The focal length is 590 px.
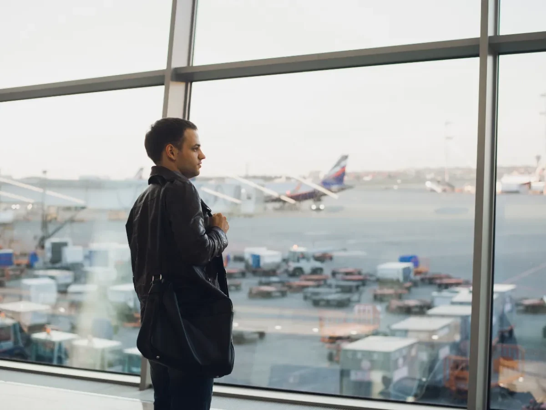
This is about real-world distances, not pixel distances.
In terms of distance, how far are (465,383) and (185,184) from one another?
66.7 inches

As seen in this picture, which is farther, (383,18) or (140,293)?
(383,18)

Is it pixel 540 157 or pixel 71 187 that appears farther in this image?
pixel 71 187

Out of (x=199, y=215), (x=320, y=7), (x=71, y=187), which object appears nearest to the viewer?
(x=199, y=215)

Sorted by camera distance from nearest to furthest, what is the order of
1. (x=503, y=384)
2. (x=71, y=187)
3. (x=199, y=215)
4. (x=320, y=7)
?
(x=199, y=215)
(x=503, y=384)
(x=320, y=7)
(x=71, y=187)

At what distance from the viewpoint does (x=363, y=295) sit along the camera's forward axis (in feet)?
9.34

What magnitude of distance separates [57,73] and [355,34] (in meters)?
1.89

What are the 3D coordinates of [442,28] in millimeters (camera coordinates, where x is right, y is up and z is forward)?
(793, 827, 2777)

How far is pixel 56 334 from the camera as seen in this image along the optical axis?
11.9 feet

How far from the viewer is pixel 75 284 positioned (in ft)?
11.8

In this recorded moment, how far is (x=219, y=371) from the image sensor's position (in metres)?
1.58

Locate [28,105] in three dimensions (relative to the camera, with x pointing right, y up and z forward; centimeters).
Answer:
(-160, 65, 388)

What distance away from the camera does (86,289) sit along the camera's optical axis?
11.6 feet

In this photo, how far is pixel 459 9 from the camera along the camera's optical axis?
2.76 m

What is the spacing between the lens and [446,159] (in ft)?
9.00

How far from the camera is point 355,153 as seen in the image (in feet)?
9.64

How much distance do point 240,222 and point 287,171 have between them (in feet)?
1.24

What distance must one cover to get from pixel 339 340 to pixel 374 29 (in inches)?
60.4

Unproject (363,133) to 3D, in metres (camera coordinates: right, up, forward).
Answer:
(0.45, 0.35, 2.93)

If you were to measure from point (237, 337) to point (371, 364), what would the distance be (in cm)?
74

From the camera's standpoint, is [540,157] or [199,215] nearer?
[199,215]

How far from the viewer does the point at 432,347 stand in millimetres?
2682

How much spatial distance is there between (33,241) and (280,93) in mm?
1890
